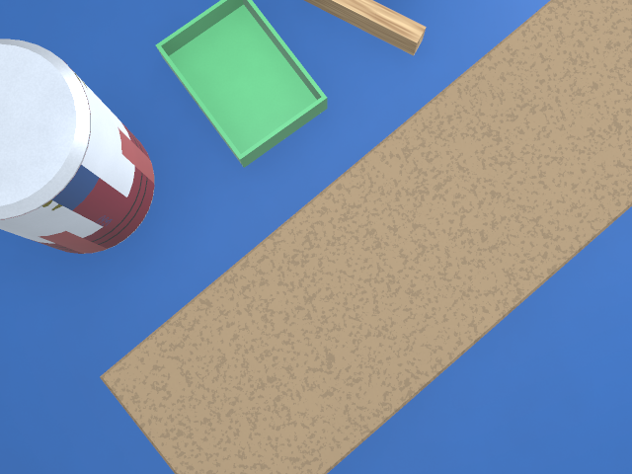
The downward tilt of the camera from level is 81 degrees.
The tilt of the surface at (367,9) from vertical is 90 degrees.
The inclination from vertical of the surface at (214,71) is 90 degrees.
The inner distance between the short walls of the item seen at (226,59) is 3 in.
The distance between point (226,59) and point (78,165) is 6 in.
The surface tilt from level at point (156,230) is 0 degrees.
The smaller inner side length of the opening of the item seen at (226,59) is 2 in.
